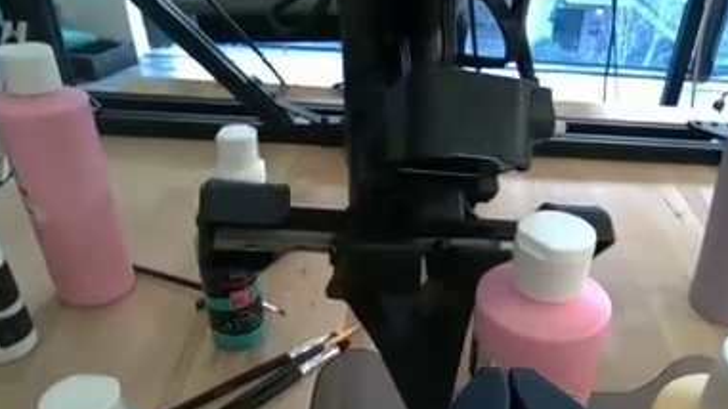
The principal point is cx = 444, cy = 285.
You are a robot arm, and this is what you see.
(1) With axes x forward, y right, z up, give the vector in millimeters that goes from the camera to the wide pink bottle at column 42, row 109.
Solution: 342, -231, 98
